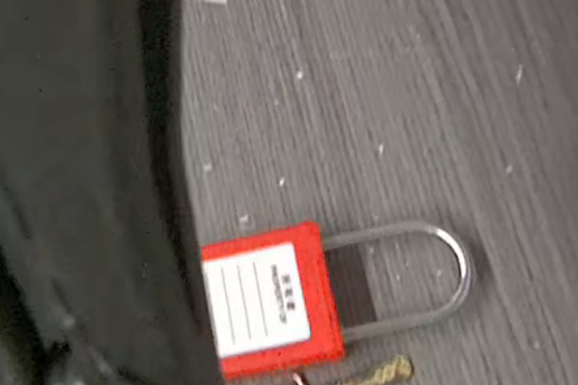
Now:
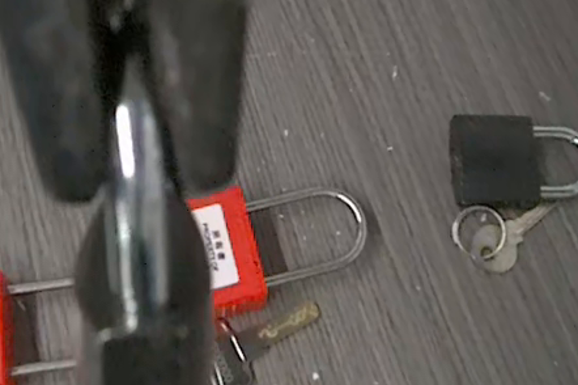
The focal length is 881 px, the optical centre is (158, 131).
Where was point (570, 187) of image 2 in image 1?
out of view
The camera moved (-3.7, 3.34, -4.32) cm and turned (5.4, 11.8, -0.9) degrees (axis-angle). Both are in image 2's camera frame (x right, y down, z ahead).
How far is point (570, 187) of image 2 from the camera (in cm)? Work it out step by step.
In image 1: out of view, so can't triangulate
Depth by eye: about 31.8 cm
